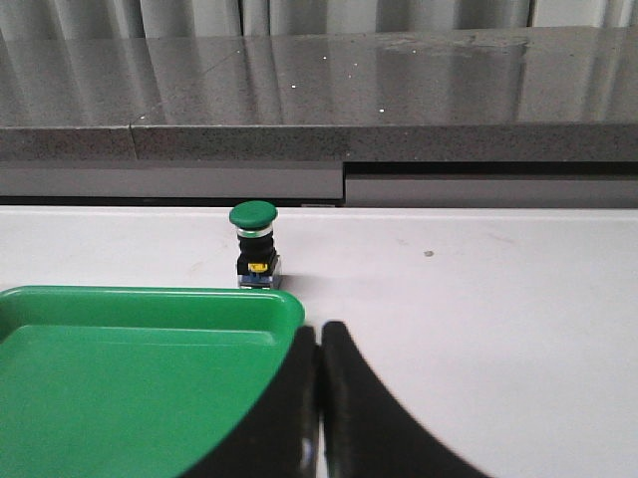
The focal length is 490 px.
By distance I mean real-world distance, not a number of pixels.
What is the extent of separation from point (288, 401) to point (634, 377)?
13.17 inches

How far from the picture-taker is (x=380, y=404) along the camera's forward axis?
78mm

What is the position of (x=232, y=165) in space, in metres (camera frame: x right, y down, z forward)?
(-0.091, -0.068, 0.540)

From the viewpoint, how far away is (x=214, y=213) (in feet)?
1.81

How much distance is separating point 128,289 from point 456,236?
1.009ft

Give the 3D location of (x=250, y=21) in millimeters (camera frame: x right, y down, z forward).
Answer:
(-131, -416, 996)

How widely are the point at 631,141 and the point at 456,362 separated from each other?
30.2 centimetres

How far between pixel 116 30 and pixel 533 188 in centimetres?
91.3

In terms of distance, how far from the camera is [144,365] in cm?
35.1

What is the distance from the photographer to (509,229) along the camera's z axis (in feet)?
1.63

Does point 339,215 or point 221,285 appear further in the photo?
point 339,215

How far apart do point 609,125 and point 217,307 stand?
40.0 centimetres

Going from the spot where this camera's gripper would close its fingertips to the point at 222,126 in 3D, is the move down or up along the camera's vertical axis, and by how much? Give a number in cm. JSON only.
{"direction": "up", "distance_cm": 13.7}

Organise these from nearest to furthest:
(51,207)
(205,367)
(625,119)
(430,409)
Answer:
(430,409)
(205,367)
(625,119)
(51,207)

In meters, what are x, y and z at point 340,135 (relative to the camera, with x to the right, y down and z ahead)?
(0.025, -0.094, 0.502)

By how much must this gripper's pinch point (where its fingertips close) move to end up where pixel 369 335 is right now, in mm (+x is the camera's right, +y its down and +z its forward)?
(37, 49, 255)

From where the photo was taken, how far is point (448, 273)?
0.44 meters

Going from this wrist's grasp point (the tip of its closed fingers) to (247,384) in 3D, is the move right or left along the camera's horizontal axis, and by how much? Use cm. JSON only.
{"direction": "left", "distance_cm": 4.9}

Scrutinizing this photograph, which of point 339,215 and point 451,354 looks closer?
point 451,354

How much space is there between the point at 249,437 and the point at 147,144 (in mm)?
502

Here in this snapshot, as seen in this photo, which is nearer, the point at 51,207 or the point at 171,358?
the point at 171,358

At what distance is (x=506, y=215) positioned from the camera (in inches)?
20.54

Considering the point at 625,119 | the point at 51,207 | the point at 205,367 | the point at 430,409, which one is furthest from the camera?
the point at 51,207

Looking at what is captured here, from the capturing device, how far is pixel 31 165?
0.56 metres

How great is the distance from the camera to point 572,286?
16.28 inches

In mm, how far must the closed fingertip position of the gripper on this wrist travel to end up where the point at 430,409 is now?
221

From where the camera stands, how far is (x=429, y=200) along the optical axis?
1.796 feet
